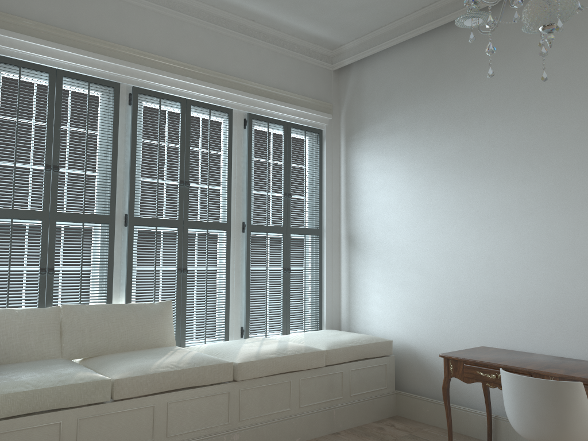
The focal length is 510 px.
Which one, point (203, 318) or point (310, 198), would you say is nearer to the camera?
point (203, 318)

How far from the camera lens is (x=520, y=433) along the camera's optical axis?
252cm

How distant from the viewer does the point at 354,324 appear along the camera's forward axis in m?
4.77

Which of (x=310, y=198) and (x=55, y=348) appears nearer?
(x=55, y=348)

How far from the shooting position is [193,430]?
3057 mm

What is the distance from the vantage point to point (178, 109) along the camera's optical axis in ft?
13.3

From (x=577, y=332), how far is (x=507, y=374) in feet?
3.43

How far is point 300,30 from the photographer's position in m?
4.59

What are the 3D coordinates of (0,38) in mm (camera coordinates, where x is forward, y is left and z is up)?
(3223, 1855, 1150)

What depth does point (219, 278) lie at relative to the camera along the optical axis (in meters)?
4.21

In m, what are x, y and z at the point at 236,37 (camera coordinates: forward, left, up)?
(4.37, 0.49, 1.57)

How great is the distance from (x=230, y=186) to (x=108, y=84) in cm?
121

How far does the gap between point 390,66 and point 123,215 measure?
2673mm

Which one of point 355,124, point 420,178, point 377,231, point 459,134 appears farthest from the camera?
point 355,124

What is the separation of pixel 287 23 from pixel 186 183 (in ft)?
5.60

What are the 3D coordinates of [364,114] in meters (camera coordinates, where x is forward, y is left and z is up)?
(4.83, -0.67, 1.00)

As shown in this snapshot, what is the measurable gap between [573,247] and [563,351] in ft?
2.22

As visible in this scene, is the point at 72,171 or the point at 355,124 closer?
the point at 72,171

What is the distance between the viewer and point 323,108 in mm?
4972

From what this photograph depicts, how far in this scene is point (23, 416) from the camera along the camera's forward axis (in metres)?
2.52

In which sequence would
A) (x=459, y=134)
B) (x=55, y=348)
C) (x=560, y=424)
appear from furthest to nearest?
(x=459, y=134) > (x=55, y=348) > (x=560, y=424)

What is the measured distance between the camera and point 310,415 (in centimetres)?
364

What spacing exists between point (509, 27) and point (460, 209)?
138 centimetres
